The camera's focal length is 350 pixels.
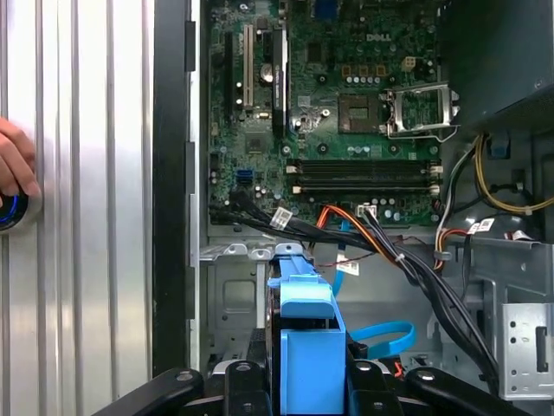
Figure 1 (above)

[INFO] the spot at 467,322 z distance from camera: 26 centimetres
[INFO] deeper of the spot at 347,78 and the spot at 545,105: The spot at 347,78
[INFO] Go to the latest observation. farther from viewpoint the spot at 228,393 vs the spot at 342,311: The spot at 342,311
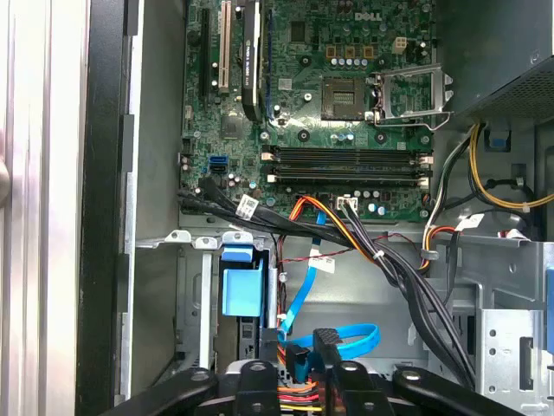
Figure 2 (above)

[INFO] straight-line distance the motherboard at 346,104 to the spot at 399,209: 11 centimetres
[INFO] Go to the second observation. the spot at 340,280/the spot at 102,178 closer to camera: The spot at 102,178
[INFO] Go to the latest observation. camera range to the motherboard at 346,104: 34 centimetres
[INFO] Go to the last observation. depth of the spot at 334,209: 32 centimetres
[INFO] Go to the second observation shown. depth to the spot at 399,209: 33 centimetres
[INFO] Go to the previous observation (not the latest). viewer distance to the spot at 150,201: 38 centimetres
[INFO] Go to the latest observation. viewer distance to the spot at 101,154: 18 centimetres
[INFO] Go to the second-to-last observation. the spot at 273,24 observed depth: 37 centimetres
